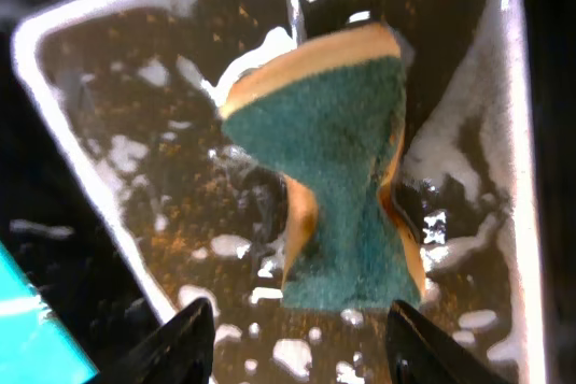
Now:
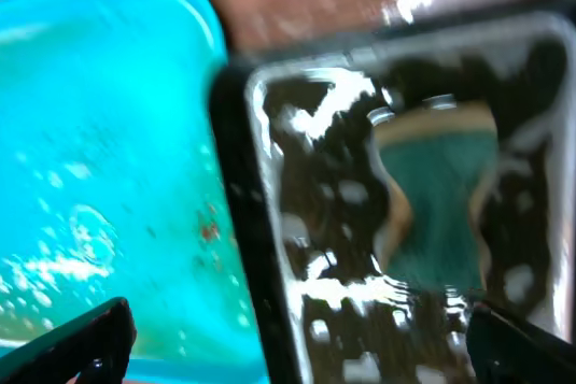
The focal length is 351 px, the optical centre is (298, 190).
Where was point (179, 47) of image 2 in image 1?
out of view
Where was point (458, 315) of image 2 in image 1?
hidden
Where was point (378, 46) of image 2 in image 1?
out of view
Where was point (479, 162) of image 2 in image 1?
[385, 116]
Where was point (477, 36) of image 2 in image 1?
out of view
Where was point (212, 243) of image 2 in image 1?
hidden
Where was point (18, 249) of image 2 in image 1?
out of view
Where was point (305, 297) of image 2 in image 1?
hidden
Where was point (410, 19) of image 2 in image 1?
out of view
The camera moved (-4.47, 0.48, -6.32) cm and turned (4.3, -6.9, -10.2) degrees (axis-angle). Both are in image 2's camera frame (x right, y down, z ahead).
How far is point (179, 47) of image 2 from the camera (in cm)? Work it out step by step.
In image 1: out of view, so can't triangulate
Depth by eye ≈ 21.3 cm
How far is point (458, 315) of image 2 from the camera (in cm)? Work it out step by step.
In image 1: hidden, so can't triangulate
Depth by eye ≈ 21.7 cm
